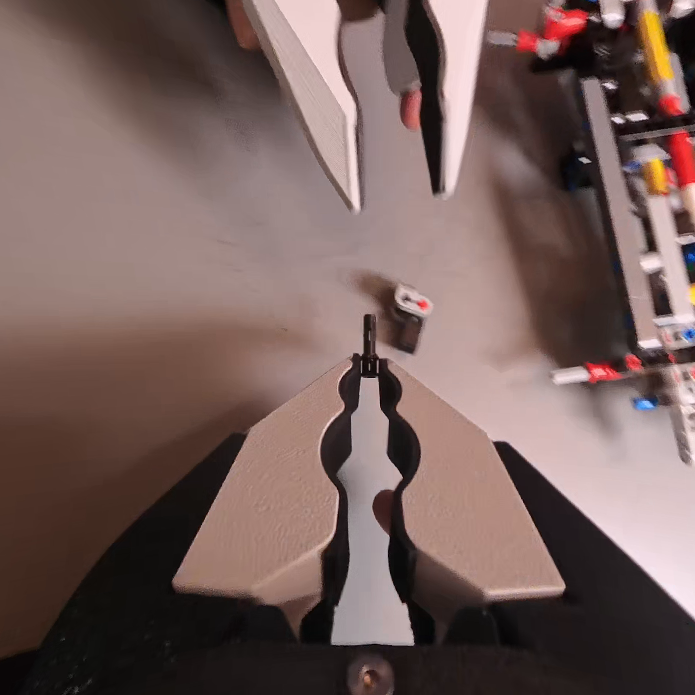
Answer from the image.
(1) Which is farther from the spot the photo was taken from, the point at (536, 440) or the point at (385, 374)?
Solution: I'd go with the point at (536, 440).
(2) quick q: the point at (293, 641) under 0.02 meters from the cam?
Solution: no
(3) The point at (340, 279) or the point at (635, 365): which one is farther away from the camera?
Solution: The point at (340, 279) is deeper.
